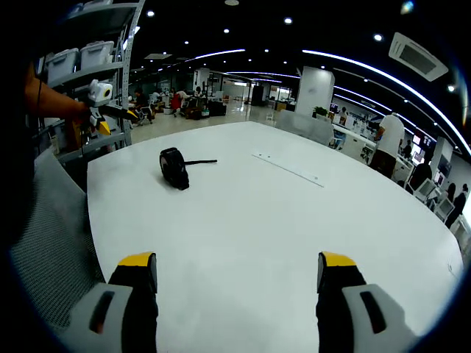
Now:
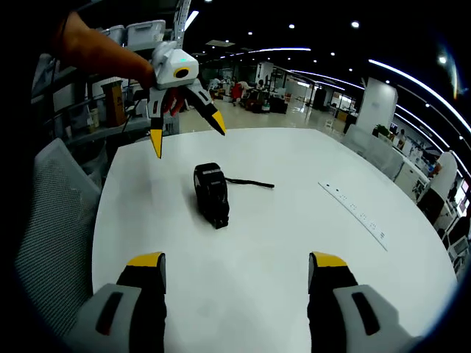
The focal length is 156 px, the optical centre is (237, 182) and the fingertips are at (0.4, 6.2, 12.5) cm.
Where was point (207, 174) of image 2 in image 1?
[170, 153]
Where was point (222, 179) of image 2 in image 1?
[181, 157]
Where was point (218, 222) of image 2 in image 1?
[183, 186]
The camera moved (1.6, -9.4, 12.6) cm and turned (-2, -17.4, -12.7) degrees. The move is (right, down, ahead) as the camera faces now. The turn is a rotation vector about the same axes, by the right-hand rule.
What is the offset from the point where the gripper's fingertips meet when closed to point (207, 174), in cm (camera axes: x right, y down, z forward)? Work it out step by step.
Same point in image 1: (170, 153)
Lens distortion: too large to triangulate
Depth by eye ≈ 25.0 cm
Right of the camera ≈ -5.0 cm
Down from the camera ≈ -1.2 cm
From the fingertips = (right, down, depth) − fingertips = (-5.0, -1.2, 25.0) − (0.4, 6.2, 12.5) = (-5.4, -7.4, 12.5) cm
Is that point where the fingertips would close? no
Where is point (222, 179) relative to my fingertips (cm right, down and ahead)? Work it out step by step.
Same point in image 1: (181, 157)
Lens distortion: too large to triangulate
Depth by eye ≈ 25.3 cm
Right of the camera = (x − centre x) × depth ÷ focal length = (222 − 237) × 25.3 ÷ 156 = -2.4 cm
Down from the camera = (y − centre y) × depth ÷ focal length = (179 − 182) × 25.3 ÷ 156 = -0.5 cm
From the fingertips = (right, down, depth) − fingertips = (-2.4, -0.5, 25.3) − (0.4, 6.2, 12.5) = (-2.8, -6.7, 12.8) cm
Is that point where the fingertips would close? no
